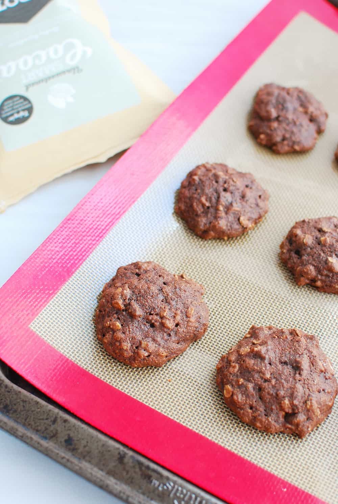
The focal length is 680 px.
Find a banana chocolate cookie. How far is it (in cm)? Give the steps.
Pixel: (150, 314)
Opposite edges: (95, 325), (204, 303)
Apparent size = √((204 − 95)² + (325 − 303)²) = 111 px
True size ≈ 5.9 cm
Distance = focal length × true size / apparent size = 680 × 5.9 / 111 = 36.1 cm
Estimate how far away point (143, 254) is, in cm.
38.8
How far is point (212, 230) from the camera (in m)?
0.391
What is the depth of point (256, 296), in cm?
38.2
